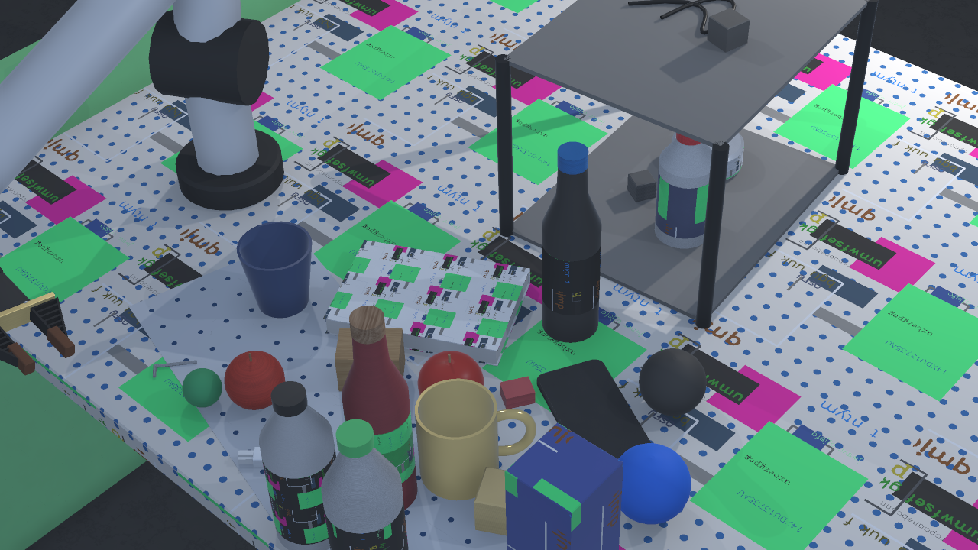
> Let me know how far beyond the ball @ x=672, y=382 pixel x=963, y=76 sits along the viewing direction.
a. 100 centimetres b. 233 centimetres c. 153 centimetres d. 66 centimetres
c
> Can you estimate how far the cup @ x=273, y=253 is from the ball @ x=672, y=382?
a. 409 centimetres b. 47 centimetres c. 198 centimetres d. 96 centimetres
b
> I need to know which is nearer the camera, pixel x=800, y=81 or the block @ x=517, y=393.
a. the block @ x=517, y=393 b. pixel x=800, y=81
a
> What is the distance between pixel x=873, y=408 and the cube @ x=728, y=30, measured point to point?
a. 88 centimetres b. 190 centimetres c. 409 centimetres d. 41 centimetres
d
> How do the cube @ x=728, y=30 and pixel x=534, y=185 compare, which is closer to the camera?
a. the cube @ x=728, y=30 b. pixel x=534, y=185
a
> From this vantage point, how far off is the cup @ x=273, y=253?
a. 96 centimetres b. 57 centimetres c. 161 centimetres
c
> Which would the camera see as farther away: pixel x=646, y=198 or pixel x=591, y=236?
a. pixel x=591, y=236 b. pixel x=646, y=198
b
